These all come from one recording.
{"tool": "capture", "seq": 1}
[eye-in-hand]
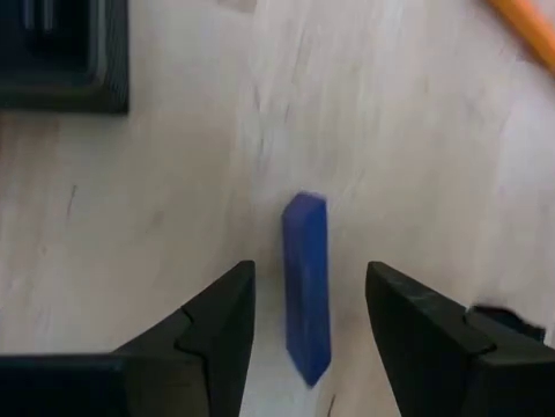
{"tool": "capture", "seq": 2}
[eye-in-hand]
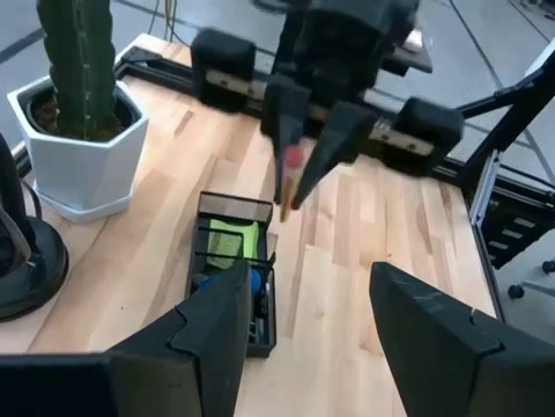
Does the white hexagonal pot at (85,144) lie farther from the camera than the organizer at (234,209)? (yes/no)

no

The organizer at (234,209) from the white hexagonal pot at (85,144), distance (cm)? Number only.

21.5

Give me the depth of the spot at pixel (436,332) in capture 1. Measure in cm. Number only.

6.7

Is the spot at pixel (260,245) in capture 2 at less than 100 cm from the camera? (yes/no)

yes

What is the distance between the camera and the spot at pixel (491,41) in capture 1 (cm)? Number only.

12.2

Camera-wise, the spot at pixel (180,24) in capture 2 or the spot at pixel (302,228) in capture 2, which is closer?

spot at pixel (302,228) in capture 2

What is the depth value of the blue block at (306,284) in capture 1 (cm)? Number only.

10.2

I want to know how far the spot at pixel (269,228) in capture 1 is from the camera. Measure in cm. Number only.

11.1

